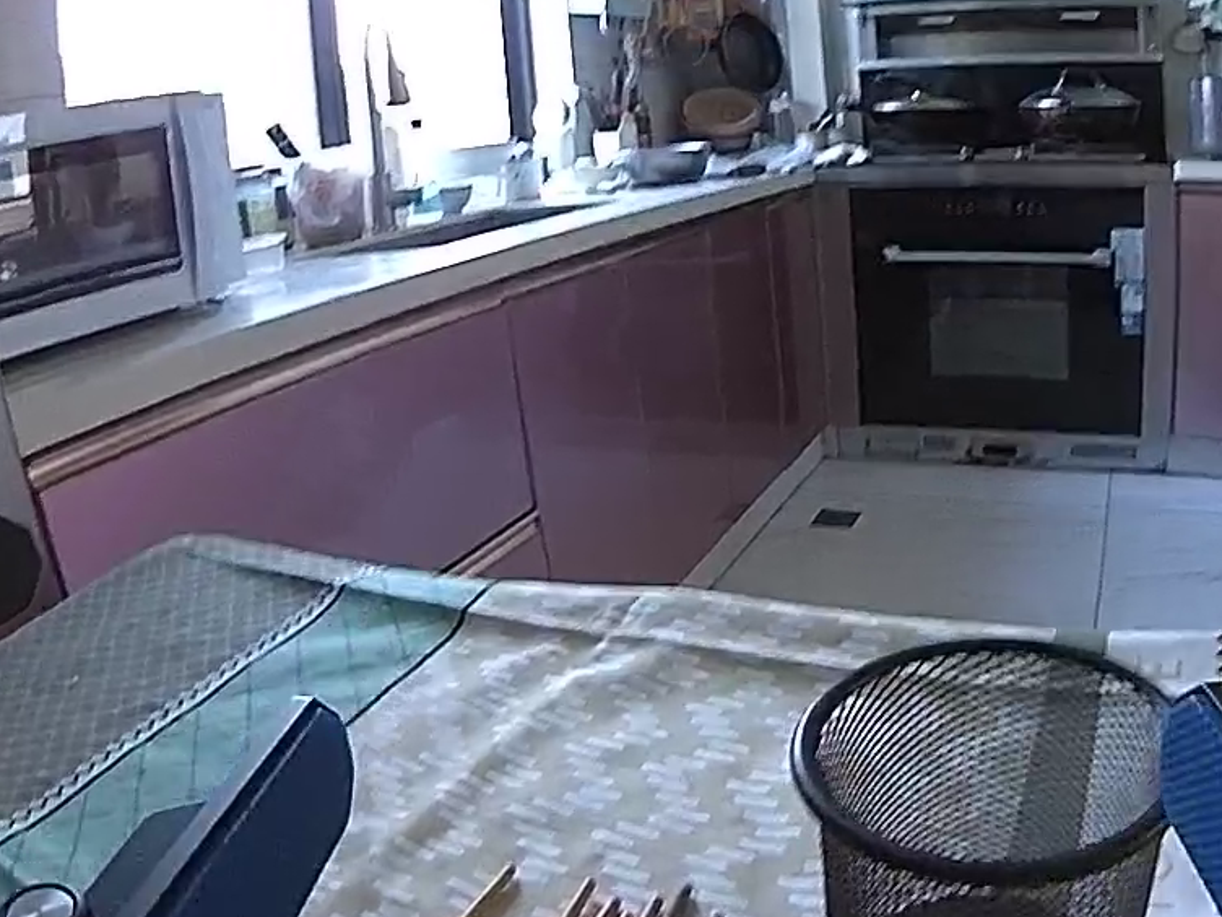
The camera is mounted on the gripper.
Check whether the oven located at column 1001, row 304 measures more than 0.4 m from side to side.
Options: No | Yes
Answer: Yes
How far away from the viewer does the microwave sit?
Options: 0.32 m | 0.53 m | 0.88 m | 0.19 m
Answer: 0.88 m
